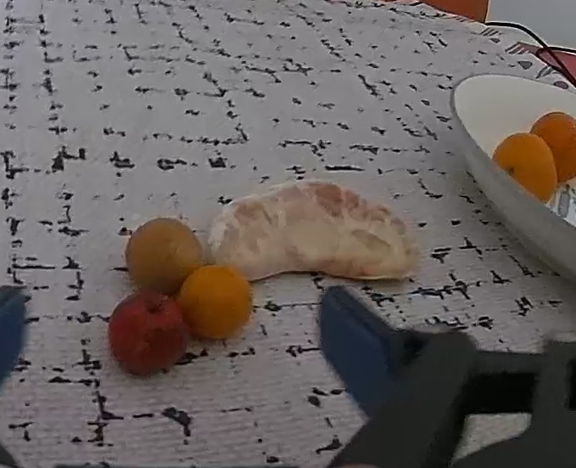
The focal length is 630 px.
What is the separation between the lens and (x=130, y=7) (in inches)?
15.81

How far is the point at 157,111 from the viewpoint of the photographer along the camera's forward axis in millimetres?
295

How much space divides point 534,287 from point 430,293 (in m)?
0.058

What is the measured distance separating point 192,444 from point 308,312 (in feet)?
0.231

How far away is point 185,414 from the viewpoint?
17.5 cm

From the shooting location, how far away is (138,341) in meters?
0.173

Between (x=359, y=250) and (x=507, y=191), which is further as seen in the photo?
(x=507, y=191)

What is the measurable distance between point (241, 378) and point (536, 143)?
7.67 inches

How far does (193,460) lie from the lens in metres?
0.164

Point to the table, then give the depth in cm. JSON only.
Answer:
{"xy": [13, 90], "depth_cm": 27.5}

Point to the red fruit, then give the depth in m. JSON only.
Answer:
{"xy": [146, 332], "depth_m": 0.174}

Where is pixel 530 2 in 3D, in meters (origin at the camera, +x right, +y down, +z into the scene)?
(0.508, -0.442, 1.153)

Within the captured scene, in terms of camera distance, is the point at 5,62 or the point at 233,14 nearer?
the point at 5,62

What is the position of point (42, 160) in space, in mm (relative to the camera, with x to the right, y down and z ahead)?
(-99, -29, 240)

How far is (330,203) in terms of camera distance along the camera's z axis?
250 mm

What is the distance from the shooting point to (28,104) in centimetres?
26.7

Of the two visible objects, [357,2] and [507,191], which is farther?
[357,2]

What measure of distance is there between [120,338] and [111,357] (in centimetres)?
1.3

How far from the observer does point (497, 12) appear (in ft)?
4.067
